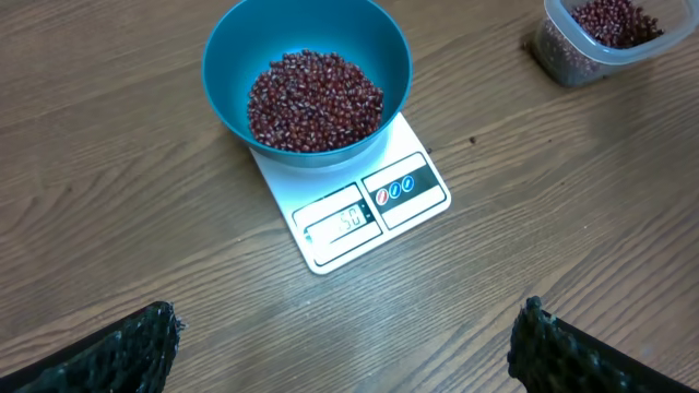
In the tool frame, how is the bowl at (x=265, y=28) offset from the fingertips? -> 7.8 centimeters left, 6.8 centimeters up and 29.0 centimeters forward
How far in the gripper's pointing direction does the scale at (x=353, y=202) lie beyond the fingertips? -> roughly 22.5 centimeters
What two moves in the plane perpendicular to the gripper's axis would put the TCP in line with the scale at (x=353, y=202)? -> 0.2 centimeters right and 7.8 centimeters down
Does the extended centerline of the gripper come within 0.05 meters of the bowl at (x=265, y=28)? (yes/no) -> no
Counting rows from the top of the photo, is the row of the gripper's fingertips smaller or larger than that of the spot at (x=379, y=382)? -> smaller
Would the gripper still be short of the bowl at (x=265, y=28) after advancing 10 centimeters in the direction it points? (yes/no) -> yes
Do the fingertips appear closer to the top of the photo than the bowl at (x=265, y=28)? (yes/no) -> no
